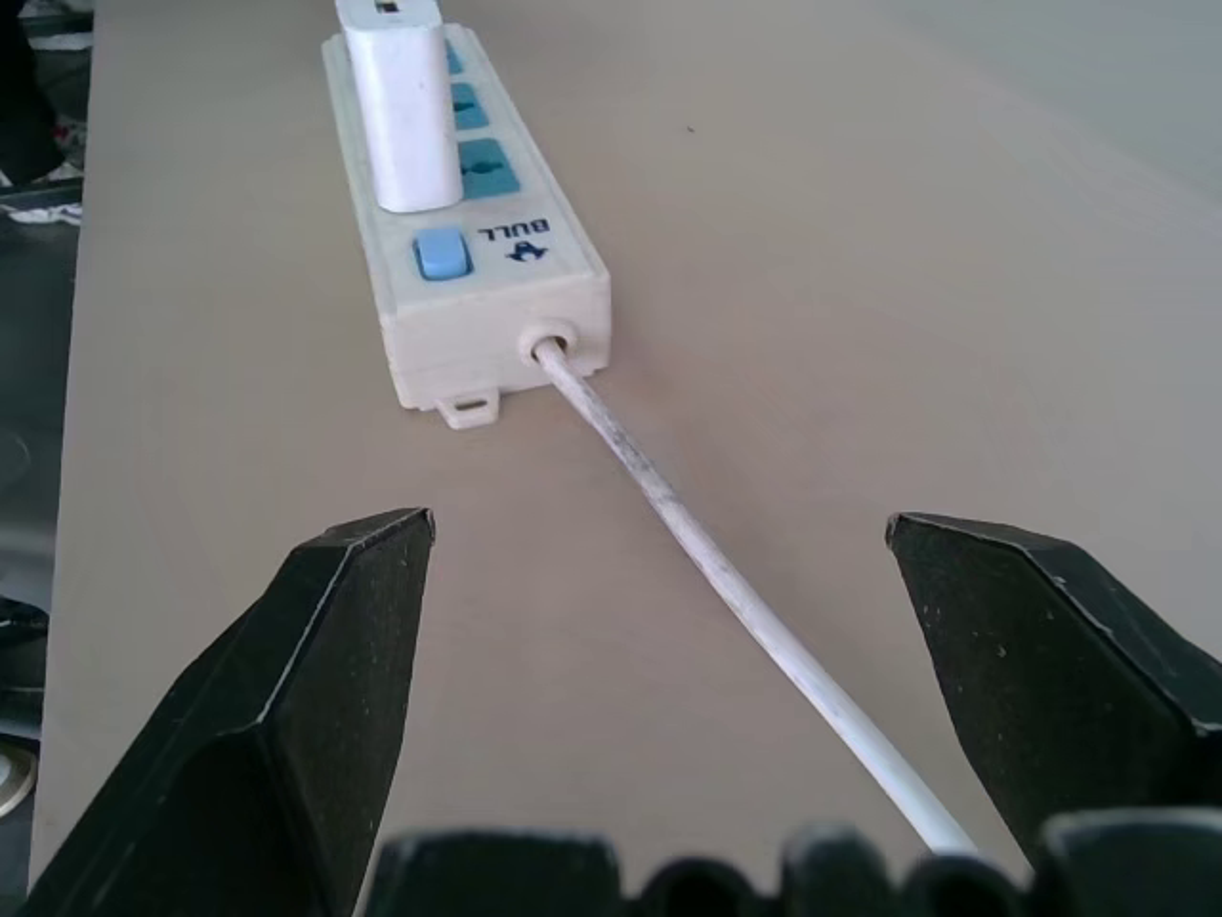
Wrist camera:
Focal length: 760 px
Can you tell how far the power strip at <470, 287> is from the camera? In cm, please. 19.0
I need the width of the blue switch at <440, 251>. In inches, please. 0.5
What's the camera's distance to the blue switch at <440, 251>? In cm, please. 19.3
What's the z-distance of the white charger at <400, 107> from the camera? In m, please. 0.186
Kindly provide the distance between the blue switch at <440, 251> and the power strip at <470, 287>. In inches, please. 0.5
